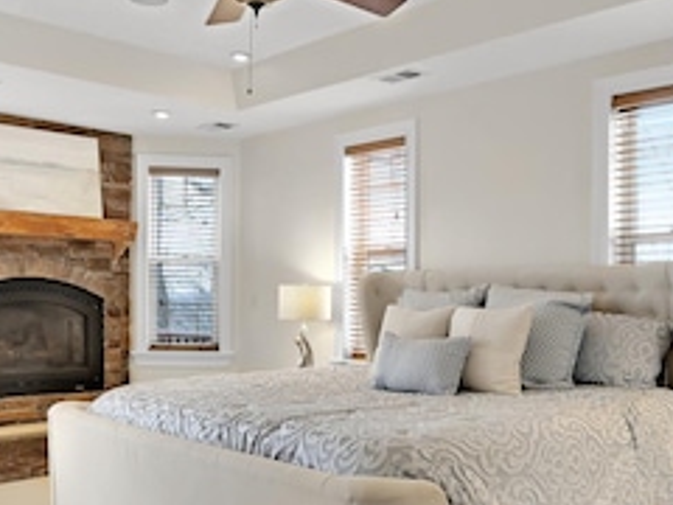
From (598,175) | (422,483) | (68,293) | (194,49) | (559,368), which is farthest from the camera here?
(68,293)

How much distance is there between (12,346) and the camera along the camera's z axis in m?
5.92

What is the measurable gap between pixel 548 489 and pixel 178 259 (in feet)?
14.6

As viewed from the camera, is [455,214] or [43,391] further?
[43,391]

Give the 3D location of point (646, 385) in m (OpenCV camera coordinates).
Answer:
(1.40, 0.61, 3.60)

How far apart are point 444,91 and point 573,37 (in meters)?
1.15

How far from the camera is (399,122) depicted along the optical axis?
540 centimetres

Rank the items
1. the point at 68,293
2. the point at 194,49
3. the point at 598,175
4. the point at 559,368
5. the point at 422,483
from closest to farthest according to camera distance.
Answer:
the point at 422,483
the point at 559,368
the point at 598,175
the point at 194,49
the point at 68,293

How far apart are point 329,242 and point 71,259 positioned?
6.52ft

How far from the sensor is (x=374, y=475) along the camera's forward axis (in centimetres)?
227

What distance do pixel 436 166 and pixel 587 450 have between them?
266cm

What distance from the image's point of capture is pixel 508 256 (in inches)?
186

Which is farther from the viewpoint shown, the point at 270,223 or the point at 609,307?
the point at 270,223

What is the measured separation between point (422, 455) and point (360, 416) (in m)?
0.56

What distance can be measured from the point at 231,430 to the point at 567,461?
3.83ft

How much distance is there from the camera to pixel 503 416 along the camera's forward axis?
2.82 meters

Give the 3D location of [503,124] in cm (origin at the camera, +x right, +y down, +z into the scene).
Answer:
(98, -73, 482)

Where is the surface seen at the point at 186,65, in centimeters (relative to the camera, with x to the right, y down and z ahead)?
(-98, -120, 550)

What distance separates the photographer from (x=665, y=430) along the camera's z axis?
3291 millimetres

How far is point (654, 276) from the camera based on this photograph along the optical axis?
393 cm

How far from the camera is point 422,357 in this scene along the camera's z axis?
3.59 metres

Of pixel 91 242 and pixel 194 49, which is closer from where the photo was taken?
pixel 194 49

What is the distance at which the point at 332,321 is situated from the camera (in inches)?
228
